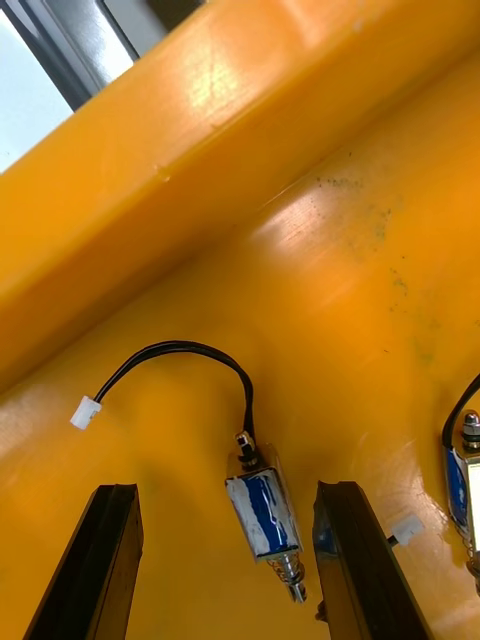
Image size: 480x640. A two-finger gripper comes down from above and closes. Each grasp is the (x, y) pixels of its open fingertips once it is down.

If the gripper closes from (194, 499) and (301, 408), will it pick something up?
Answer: Yes

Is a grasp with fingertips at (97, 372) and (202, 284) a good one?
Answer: No

